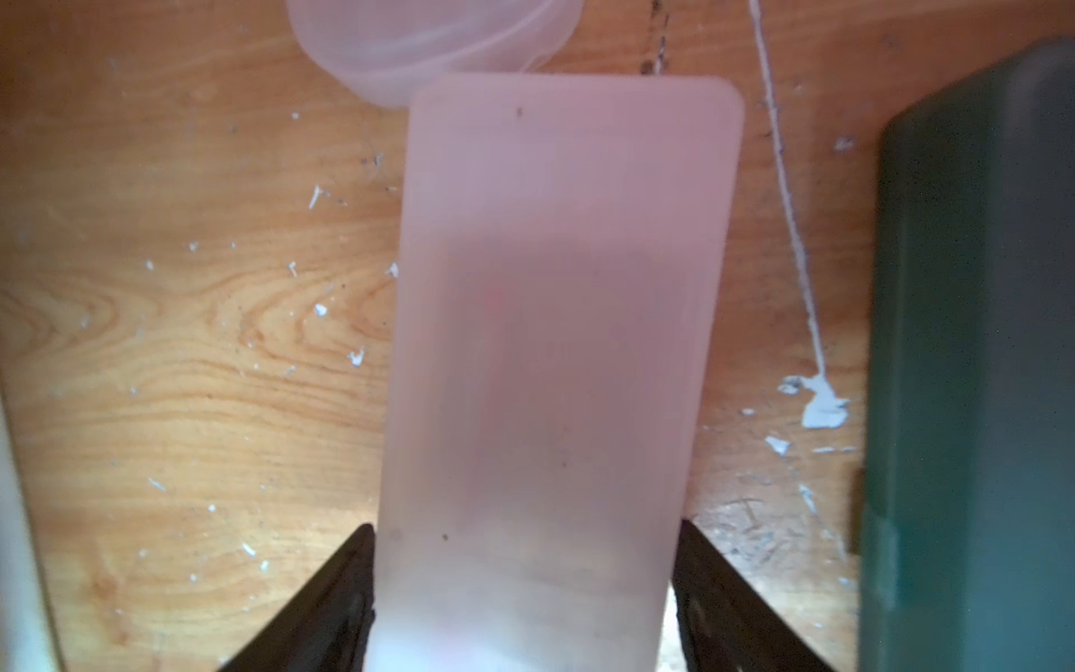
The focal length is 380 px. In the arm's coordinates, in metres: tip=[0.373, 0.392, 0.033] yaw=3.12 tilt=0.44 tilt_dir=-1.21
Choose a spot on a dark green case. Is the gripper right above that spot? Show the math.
Dark green case: at (968, 516)
Spot straight below the gripper: (537, 515)
Error right in the image ≈ 0.085 m
Error up in the image ≈ 0.020 m
Image right, in the arm's axes = (cos(yaw), sin(yaw)) = (cos(3.12), sin(3.12)) = (-1.000, 0.022)
Image up, in the arm's axes = (-sin(yaw), cos(yaw)) = (-0.022, -1.000)
Move = error right × image right + error up × image up = 0.085 × (-1.000, 0.022) + 0.020 × (-0.022, -1.000) = (-0.085, -0.018) m
Target = tip + move = (0.373, 0.392) + (-0.085, -0.018) = (0.288, 0.374) m
Length of the move = √((-0.085)² + (-0.018)²) = 0.087 m
Lined up (within 0.02 m)? 0.087 ≥ 0.02, so no
